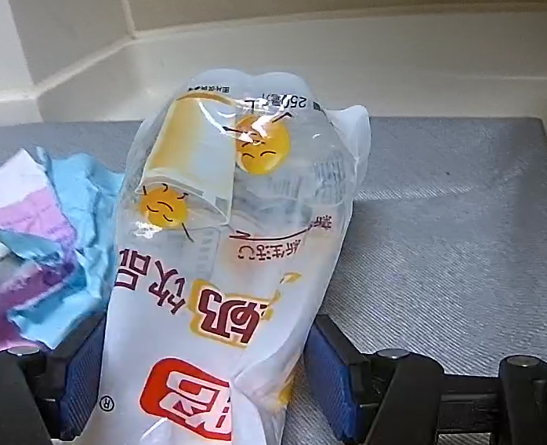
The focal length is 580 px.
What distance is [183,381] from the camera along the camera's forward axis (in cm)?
12.5

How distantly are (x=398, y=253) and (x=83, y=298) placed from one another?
5.10 inches

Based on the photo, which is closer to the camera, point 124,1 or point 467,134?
point 467,134

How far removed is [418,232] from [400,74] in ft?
0.76

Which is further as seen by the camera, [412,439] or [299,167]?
[299,167]

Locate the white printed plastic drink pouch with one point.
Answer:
[215, 275]

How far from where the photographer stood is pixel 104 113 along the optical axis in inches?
19.23

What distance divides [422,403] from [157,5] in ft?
1.63

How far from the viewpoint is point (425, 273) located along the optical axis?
0.23m

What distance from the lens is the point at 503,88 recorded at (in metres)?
0.42

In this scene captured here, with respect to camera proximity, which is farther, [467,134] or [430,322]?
[467,134]

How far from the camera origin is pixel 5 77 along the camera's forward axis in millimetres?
423

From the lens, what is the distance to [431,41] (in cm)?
42.9

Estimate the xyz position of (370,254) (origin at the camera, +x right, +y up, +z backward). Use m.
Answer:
(0.041, -0.014, -0.247)

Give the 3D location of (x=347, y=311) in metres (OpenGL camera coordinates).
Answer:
(0.028, -0.033, -0.218)

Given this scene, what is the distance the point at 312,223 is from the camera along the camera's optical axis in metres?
0.16

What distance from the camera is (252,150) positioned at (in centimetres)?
17.2

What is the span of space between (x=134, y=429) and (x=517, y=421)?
80 millimetres
